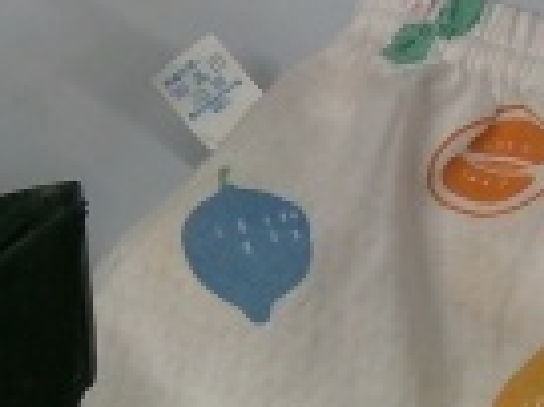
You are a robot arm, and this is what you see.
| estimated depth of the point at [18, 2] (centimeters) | 34.2 |
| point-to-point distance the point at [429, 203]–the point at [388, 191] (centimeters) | 1.0 |
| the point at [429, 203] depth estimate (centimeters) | 18.2 |
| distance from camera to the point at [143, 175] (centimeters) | 25.6 |
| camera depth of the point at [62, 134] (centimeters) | 28.2 |
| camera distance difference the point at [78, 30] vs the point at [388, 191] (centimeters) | 13.6 |
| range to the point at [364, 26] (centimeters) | 20.7 |
